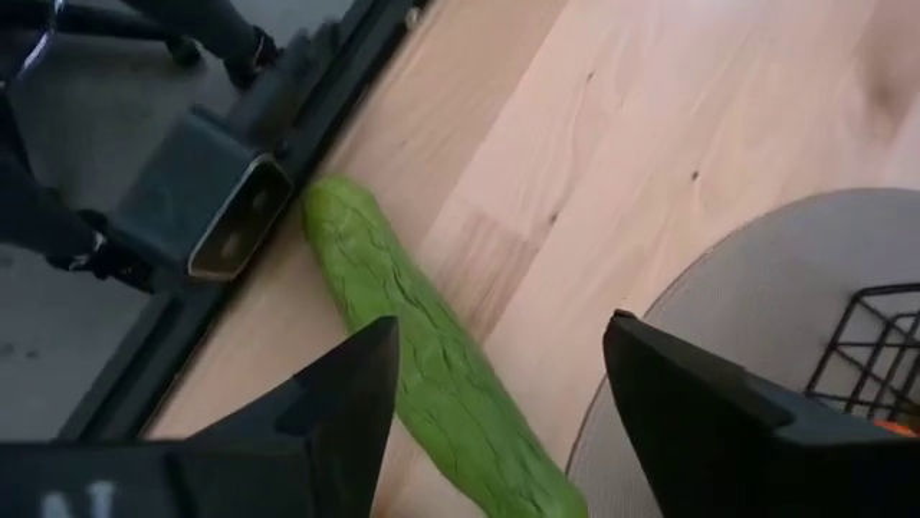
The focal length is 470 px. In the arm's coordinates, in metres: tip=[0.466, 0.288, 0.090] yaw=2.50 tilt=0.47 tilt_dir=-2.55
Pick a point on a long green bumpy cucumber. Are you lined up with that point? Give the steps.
Long green bumpy cucumber: at (417, 366)
Going straight down, the gripper lands at: (466, 323)
Error right in the image ≈ -0.018 m
Error up in the image ≈ -0.013 m
Image right, in the arm's axes = (cos(yaw), sin(yaw)) = (cos(2.50), sin(2.50)) = (-0.801, 0.598)
Image up, in the arm's axes = (-sin(yaw), cos(yaw)) = (-0.598, -0.801)
Move = error right × image right + error up × image up = -0.018 × (-0.801, 0.598) + (-0.013) × (-0.598, -0.801) = (0.022, 0.000) m
New position = tip + move = (0.466, 0.288) + (0.022, 0.000) = (0.488, 0.288) m
Distance to move = √(0.022² + 0.000²) = 0.022 m
Lined up (within 0.02 m)? 0.022 ≥ 0.02, so no
